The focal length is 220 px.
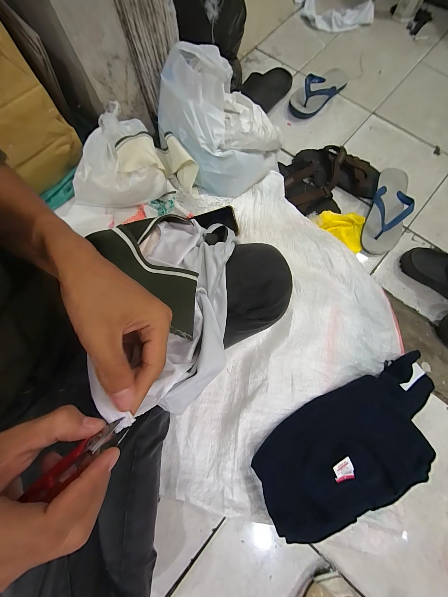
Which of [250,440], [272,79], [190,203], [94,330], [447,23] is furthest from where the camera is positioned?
[447,23]

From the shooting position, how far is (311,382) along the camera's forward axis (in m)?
0.431

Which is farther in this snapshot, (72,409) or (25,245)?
(25,245)

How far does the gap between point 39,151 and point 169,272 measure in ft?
1.579

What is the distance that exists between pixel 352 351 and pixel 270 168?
464 mm

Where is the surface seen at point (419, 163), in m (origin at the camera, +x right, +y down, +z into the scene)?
(0.579, -0.401, 0.667)

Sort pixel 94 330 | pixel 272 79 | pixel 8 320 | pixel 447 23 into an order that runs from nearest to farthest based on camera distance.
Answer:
pixel 94 330 → pixel 8 320 → pixel 272 79 → pixel 447 23

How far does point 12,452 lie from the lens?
140 mm

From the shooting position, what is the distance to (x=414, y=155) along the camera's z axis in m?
0.673

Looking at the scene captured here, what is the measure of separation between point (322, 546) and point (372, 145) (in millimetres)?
1002

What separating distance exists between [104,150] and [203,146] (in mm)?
227

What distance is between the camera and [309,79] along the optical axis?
2.338 ft

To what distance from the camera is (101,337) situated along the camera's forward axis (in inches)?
6.12

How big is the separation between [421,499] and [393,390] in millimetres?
204

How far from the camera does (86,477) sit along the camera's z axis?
0.130 meters

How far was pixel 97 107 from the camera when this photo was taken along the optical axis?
498 mm

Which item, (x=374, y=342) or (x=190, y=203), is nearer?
(x=374, y=342)

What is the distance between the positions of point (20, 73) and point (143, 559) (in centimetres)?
80.8

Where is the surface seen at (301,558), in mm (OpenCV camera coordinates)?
(134, 454, 369)

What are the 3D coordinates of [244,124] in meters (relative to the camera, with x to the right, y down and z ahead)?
(0.040, -0.358, 0.453)

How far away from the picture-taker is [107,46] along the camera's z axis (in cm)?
42.9

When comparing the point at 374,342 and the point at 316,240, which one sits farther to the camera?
the point at 316,240

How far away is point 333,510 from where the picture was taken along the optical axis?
1.054 feet
